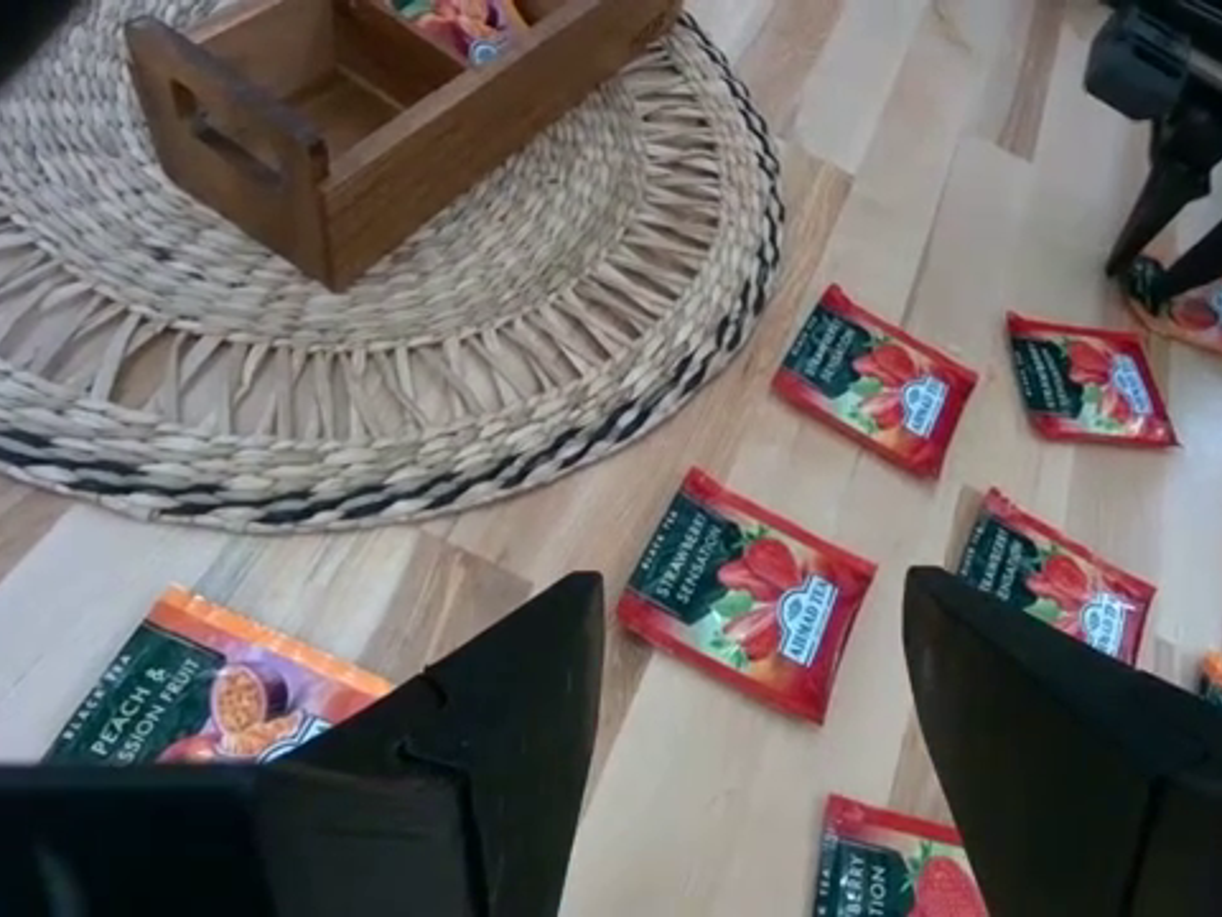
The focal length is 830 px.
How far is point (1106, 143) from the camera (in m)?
0.48
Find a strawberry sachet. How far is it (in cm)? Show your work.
Position in the image: (742, 592)
Edges: (647, 542), (843, 645)
Size in the image = sqrt((843 - 647)**2 + (645 - 542)**2) = 221 px
Actual size ~ 7.5 cm
Depth = focal length * actual size / size in the image = 830 * 7.5 / 221 = 28.2 cm
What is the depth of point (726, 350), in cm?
32.7
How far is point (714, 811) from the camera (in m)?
0.25
